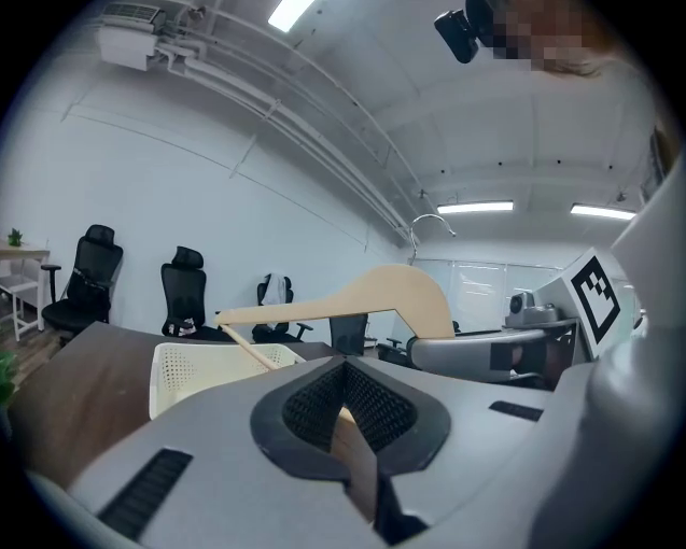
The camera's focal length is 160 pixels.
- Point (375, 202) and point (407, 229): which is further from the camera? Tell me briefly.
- Point (407, 229) is farther.
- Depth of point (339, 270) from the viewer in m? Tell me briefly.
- Close to 2.66 metres.
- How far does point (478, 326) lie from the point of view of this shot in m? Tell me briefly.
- Approximately 2.47 metres.
